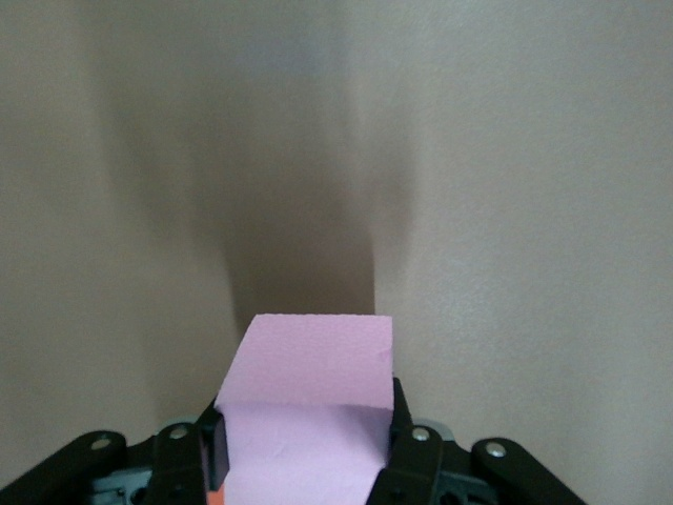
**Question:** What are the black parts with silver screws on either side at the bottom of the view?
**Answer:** Your gripper's fingers

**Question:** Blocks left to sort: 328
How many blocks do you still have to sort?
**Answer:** There are 328 blocks left to sort.

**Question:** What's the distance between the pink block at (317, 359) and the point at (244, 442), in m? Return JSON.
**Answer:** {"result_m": 0.034}

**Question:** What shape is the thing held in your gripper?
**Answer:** A rectangular block

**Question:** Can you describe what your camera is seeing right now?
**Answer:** A pale pink or lilac block is held between the black fingers of your gripper at the bottom of the view. Behind it is a plain beige-grey surface with nothing else resting on it. A soft dark shadow stretches across that surface above the gripper.

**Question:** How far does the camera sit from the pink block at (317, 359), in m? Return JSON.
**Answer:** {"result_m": 0.138}

